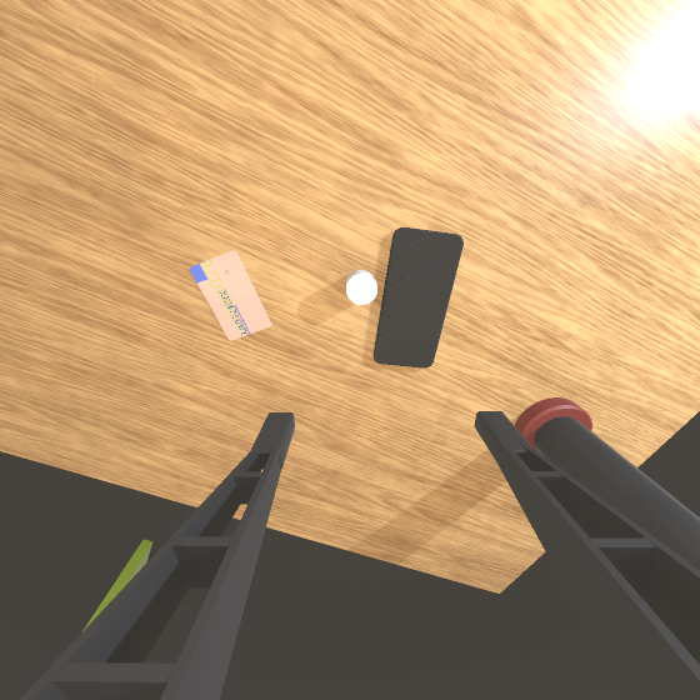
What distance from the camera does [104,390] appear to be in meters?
0.34

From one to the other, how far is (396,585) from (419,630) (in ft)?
1.82

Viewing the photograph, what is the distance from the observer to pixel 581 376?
1.139 feet

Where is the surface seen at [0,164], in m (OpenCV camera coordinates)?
(-0.316, -0.168, 0.253)

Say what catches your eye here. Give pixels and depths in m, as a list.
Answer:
- cap (361, 288): 0.274 m
- card (231, 295): 0.300 m
- phone (416, 296): 0.297 m

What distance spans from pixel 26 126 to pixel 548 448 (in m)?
0.61

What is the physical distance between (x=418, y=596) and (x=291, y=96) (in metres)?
2.43

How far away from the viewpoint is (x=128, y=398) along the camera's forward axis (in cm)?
34.6

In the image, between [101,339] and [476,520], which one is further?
[476,520]

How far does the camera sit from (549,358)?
0.34 meters

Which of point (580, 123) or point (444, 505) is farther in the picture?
point (444, 505)

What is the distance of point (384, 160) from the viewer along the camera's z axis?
0.26 metres

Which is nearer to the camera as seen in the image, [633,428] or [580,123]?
[580,123]

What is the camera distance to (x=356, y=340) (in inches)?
12.73

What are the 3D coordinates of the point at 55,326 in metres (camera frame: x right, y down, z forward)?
(-0.327, -0.026, 0.310)

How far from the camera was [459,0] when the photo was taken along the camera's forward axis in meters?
0.22

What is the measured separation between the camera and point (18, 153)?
25.0 centimetres

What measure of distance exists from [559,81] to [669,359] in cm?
33.5
